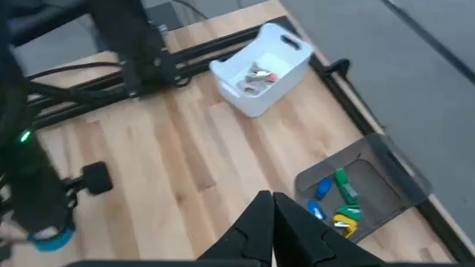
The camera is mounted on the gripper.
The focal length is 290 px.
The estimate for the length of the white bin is 0.211m.
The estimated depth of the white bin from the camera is 0.684m.
